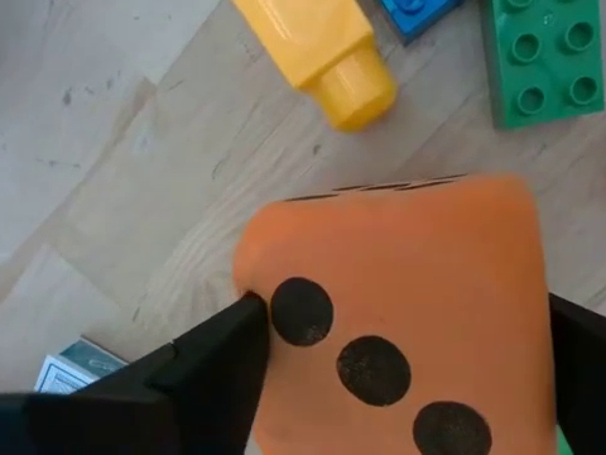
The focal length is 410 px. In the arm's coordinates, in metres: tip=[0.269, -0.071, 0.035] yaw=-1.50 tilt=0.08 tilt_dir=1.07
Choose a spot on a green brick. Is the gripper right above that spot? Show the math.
Green brick: pixel (542, 32)
Spot straight below the gripper: (393, 303)
Gap right in the picture ≈ 0.039 m
Gap up in the picture ≈ 0.069 m
Picture right, in the arm's axes = (cos(yaw), sin(yaw)) = (cos(-1.50), sin(-1.50)) = (0.071, -0.997)
Picture up, in the arm's axes = (-sin(yaw), cos(yaw)) = (0.997, 0.071)
Move = gap right × picture right + gap up × picture up = 0.039 × (0.071, -0.997) + 0.069 × (0.997, 0.071) = (0.072, -0.034) m
New position = tip + move = (0.269, -0.071) + (0.072, -0.034) = (0.341, -0.105) m
Distance to move = √(0.072² + (-0.034)²) = 0.080 m
Lined up (within 0.02 m)? 0.080 ≥ 0.02, so no
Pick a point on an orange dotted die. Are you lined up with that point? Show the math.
Orange dotted die: pixel (393, 269)
Spot straight below the gripper: (393, 303)
Gap right in the picture ≈ -0.002 m
Gap up in the picture ≈ 0.019 m
Picture right, in the arm's axes = (cos(yaw), sin(yaw)) = (cos(-1.50), sin(-1.50)) = (0.071, -0.997)
Picture up, in the arm's axes = (-sin(yaw), cos(yaw)) = (0.997, 0.071)
Move = gap right × picture right + gap up × picture up = -0.002 × (0.071, -0.997) + 0.019 × (0.997, 0.071) = (0.019, 0.003) m
New position = tip + move = (0.269, -0.071) + (0.019, 0.003) = (0.288, -0.068) m
Distance to move = √(0.019² + 0.003²) = 0.019 m
Lined up (within 0.02 m)? 0.019 < 0.02, so yes
